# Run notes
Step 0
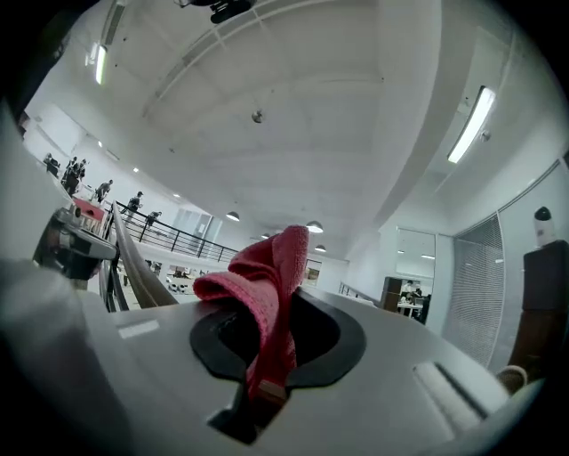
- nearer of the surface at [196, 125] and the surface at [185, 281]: the surface at [196, 125]
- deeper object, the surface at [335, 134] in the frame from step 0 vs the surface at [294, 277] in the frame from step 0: the surface at [335, 134] in the frame from step 0
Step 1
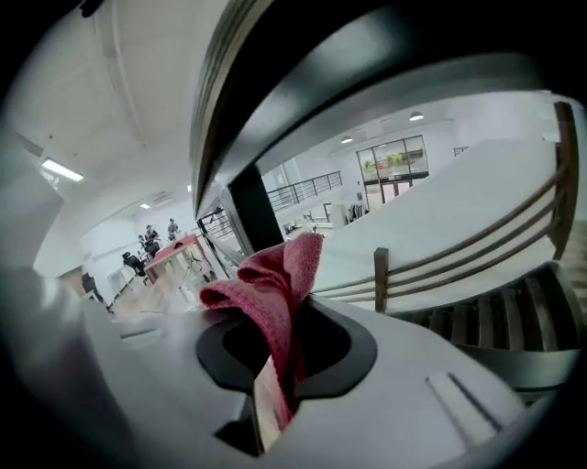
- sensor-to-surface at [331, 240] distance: 2.02 metres
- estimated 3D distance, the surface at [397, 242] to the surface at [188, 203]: 8.26 metres
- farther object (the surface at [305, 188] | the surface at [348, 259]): the surface at [305, 188]
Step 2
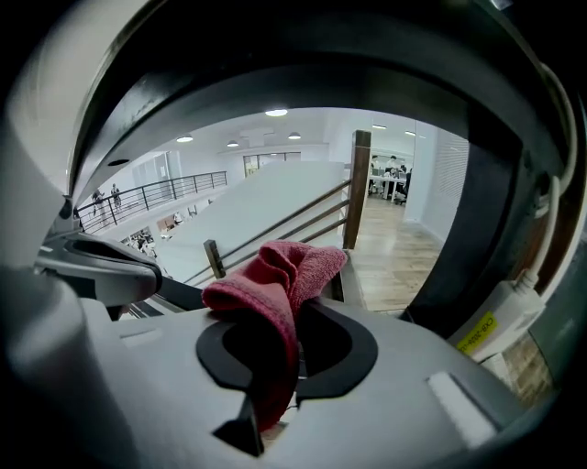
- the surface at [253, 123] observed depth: 4.63 metres
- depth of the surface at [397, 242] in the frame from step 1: 1.27 metres
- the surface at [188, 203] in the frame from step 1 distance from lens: 6.17 metres
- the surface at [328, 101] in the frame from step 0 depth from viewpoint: 1.61 metres
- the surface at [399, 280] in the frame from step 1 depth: 1.37 metres
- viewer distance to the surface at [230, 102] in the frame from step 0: 1.97 metres
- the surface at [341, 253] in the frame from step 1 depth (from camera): 1.96 metres
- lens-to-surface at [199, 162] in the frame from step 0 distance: 4.06 metres
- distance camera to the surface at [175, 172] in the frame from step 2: 4.52 metres
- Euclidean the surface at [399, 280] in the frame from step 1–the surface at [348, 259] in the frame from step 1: 0.74 metres
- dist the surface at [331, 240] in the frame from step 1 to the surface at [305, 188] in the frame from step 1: 4.20 metres
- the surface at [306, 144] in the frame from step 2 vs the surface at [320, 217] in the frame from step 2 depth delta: 4.40 metres
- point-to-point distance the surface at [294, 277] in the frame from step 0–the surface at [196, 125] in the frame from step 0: 4.09 metres
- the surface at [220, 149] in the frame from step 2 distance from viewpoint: 6.04 metres
